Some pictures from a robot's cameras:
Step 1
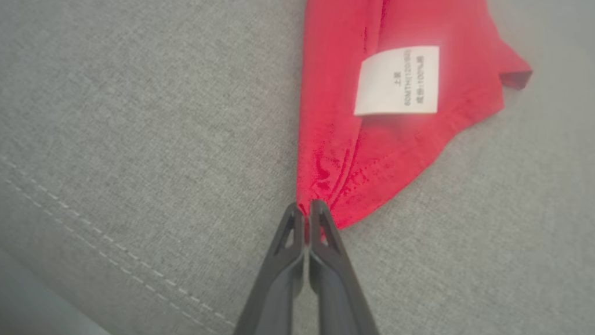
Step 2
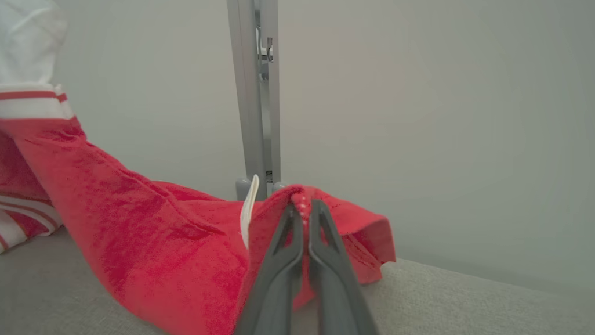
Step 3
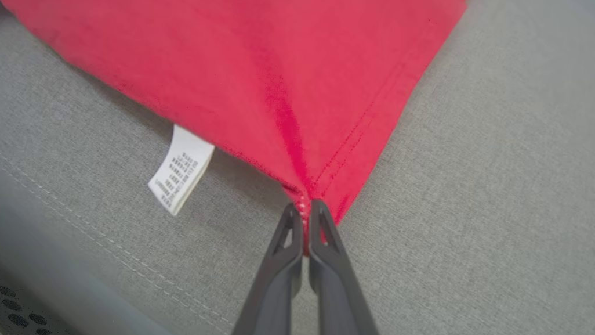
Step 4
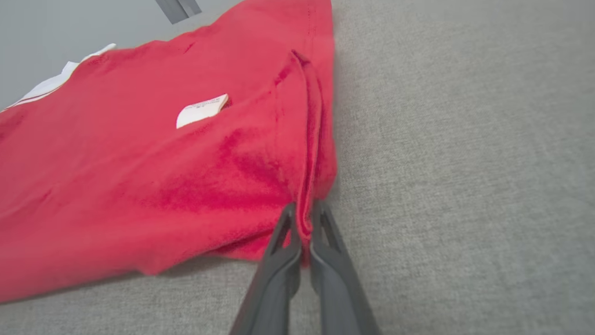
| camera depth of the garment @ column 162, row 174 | 0.135m |
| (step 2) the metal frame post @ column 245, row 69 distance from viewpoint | 0.453m |
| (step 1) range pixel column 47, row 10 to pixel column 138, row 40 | 0.049m |
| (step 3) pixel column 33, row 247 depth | 0.160m |
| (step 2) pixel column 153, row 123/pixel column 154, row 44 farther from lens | pixel column 153, row 123 |
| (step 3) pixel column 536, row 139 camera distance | 0.186m |
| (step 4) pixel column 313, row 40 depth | 0.174m |
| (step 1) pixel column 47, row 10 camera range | 0.141m |
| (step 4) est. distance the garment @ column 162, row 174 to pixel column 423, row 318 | 0.123m |
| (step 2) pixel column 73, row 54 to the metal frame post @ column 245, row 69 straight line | 0.390m |
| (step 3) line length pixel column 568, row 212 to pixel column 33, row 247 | 0.321m |
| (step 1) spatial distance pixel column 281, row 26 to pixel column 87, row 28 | 0.094m |
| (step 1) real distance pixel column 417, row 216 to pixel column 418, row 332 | 0.046m |
